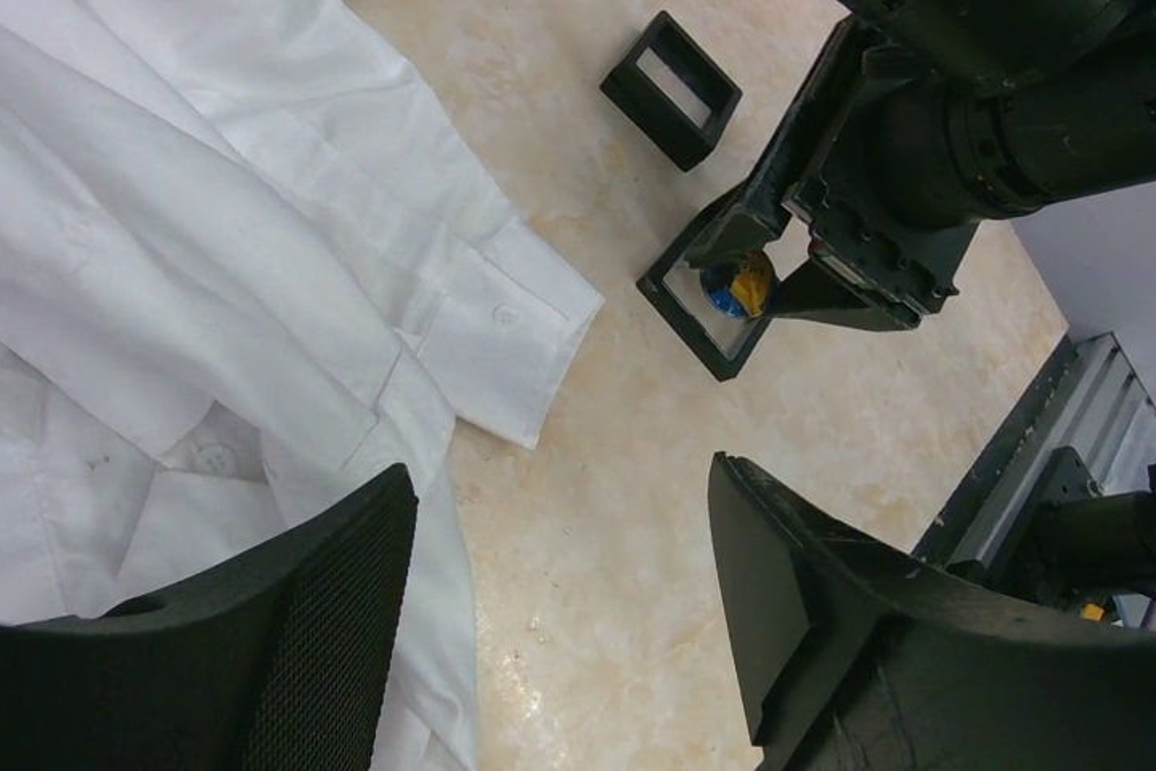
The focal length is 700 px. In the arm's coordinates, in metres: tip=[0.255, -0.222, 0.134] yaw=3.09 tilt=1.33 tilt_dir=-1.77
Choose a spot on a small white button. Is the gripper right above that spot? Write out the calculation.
Small white button: at (215, 458)
Where the gripper would land: (433, 542)
Offset right in the image: about -0.065 m
Offset up in the image: about 0.020 m
Image right, in the arm's axes = (cos(yaw), sin(yaw)) = (cos(3.09), sin(3.09)) = (-0.999, 0.052)
Image up, in the arm's axes = (-sin(yaw), cos(yaw)) = (-0.052, -0.999)
Move = offset right * image right + offset up * image up = -0.065 * (-0.999, 0.052) + 0.020 * (-0.052, -0.999) = (0.064, -0.023) m
Goal = tip + move = (0.255, -0.222) + (0.064, -0.023) = (0.319, -0.245) m
Distance to move = sqrt(0.064^2 + (-0.023)^2) = 0.068 m
Lined up (within 0.02 m)? 0.068 >= 0.02, so no
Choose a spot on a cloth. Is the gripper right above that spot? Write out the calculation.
Cloth: at (220, 277)
Where the gripper would land: (433, 542)
Offset right in the image: about -0.075 m
Offset up in the image: about 0.050 m
Image right, in the arm's axes = (cos(yaw), sin(yaw)) = (cos(3.09), sin(3.09)) = (-0.999, 0.052)
Image up, in the arm's axes = (-sin(yaw), cos(yaw)) = (-0.052, -0.999)
Move = offset right * image right + offset up * image up = -0.075 * (-0.999, 0.052) + 0.050 * (-0.052, -0.999) = (0.072, -0.054) m
Goal = tip + move = (0.255, -0.222) + (0.072, -0.054) = (0.327, -0.276) m
Distance to move = sqrt(0.072^2 + (-0.054)^2) = 0.090 m
Lined up (within 0.02 m)? 0.090 >= 0.02, so no
